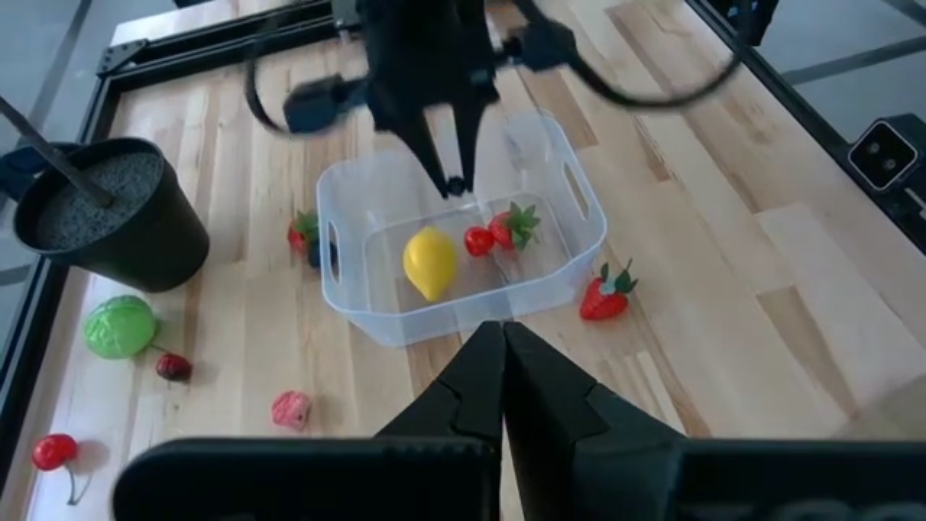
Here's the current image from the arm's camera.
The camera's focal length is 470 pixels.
[request] If I poke the strawberry located at [605, 303] on its right side, will it slide toward the centre of the photo?
[reply] yes
[request] Turned a quarter turn counterclockwise, would the lemon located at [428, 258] sit above the strawberry located at [605, 303] in the picture?
[reply] no
[request] If you pull the dark pot located at [149, 253] toward the centre of the photo, on which side of it are you, right or left?
[reply] right
